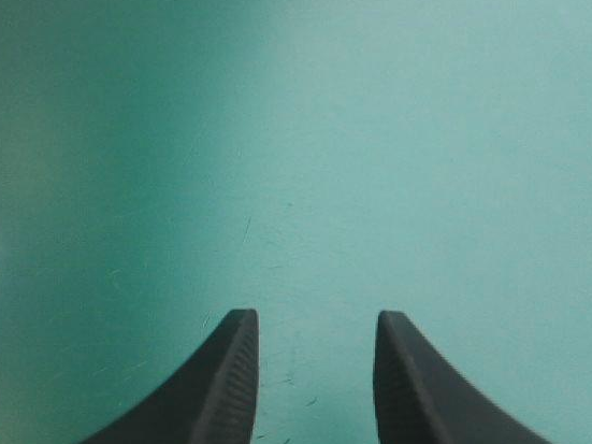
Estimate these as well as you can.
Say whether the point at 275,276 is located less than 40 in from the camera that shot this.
yes
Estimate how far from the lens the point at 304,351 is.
16.0 in
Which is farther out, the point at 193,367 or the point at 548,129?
the point at 548,129
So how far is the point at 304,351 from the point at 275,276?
2.4 in
